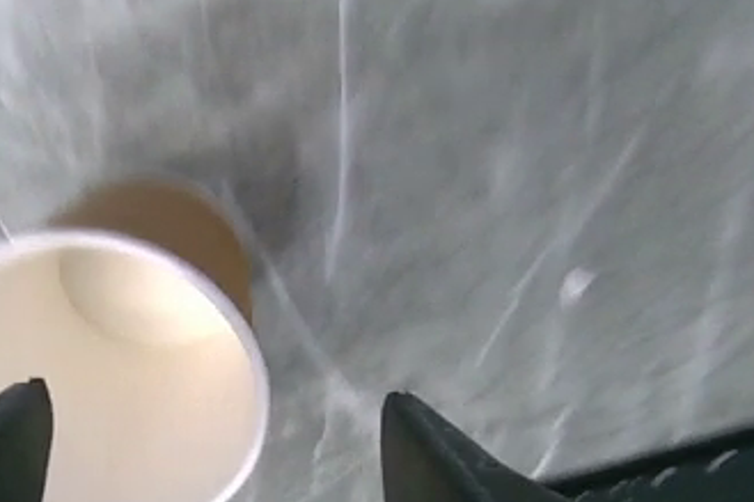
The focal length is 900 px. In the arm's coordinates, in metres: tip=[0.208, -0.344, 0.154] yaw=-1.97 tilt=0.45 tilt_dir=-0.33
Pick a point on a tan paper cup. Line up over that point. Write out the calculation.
Tan paper cup: pixel (122, 303)
Spot straight below the gripper: (251, 155)
Gap right in the image: about -0.044 m
Gap up in the image: about -0.055 m
Image right, in the arm's axes = (cos(yaw), sin(yaw)) = (cos(-1.97), sin(-1.97)) = (-0.389, -0.921)
Image up, in the arm's axes = (-sin(yaw), cos(yaw)) = (0.921, -0.389)
Move = gap right * image right + gap up * image up = -0.044 * (-0.389, -0.921) + (-0.055) * (0.921, -0.389) = (-0.034, 0.062) m
Target = tip + move = (0.208, -0.344) + (-0.034, 0.062) = (0.174, -0.282) m
Length of the move = sqrt((-0.034)^2 + 0.062^2) = 0.071 m
Lined up before moving (within 0.02 m)? 0.071 >= 0.02, so no
